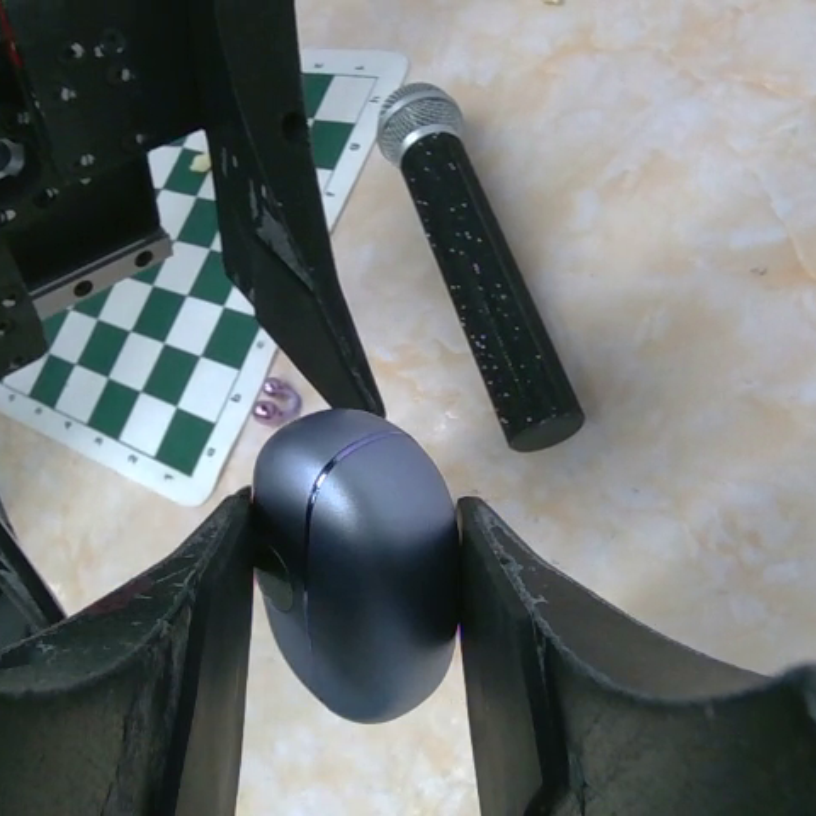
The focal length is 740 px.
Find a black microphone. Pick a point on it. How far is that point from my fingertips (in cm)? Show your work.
Where the fingertips would meet: at (363, 514), depth: about 14.9 cm
Black microphone: at (420, 119), depth: about 41.2 cm
Forward = object depth - fingertip depth = 41.2 - 14.9 = 26.3 cm
Right of the fingertips: about 2.5 cm
Down from the fingertips: about -18.5 cm
Total distance = sqrt(forward^2 + right^2 + down^2) = sqrt(26.3^2 + 2.5^2 + (-18.5)^2) = 32.3 cm
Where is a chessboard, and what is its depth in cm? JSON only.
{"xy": [140, 386], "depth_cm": 50.7}
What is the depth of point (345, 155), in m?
0.49
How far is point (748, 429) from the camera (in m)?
0.33
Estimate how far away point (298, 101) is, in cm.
17.6
